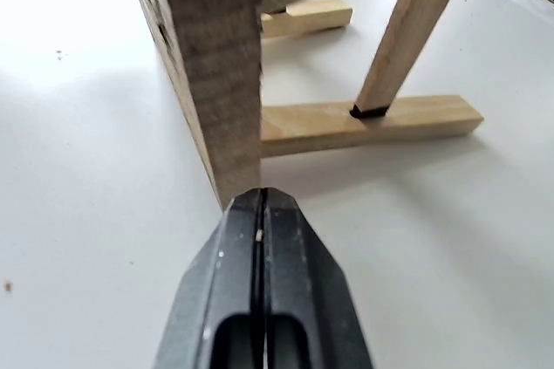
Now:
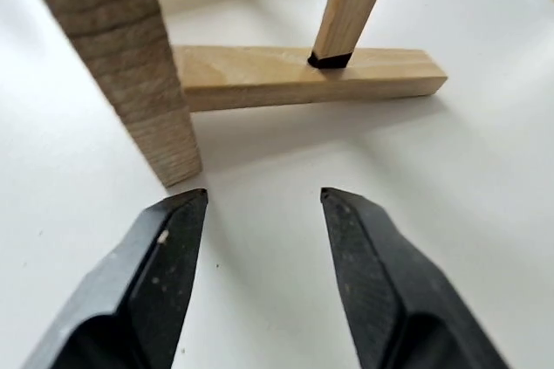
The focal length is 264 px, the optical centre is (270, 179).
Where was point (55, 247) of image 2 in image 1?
[118, 277]
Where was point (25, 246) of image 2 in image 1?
[93, 278]
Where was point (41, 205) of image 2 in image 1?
[105, 241]
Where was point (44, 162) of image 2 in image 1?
[105, 204]
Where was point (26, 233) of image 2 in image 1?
[93, 266]
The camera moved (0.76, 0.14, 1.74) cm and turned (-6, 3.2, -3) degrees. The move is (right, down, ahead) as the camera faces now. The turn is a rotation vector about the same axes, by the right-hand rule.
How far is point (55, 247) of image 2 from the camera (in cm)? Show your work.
In image 1: (118, 277)
Lens distortion: small
Corrected for the turn = (118, 277) rotated by (6, -3.2, 3) degrees = (99, 241)
Disparity in x = 99 - 55 = 44 px
Pixels from centre = 99 - 270 = -171 px
Depth = (focal length * move right - pixels from centre * move ahead) / disparity = (264 * 0.76 - (-171) * 1.74) / 44 = (200.64 - (-297.54)) / 44 = 498.18 / 44 = 11.3 cm
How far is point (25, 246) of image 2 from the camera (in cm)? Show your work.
In image 1: (93, 278)
Lens distortion: small
Corrected for the turn = (93, 278) rotated by (6, -3.2, 3) degrees = (73, 241)
Disparity in x = 73 - 25 = 48 px
Pixels from centre = 73 - 270 = -197 px
Depth = (focal length * move right - pixels from centre * move ahead) / disparity = (264 * 0.76 - (-197) * 1.74) / 48 = (200.64 - (-342.78)) / 48 = 543.42 / 48 = 11.3 cm
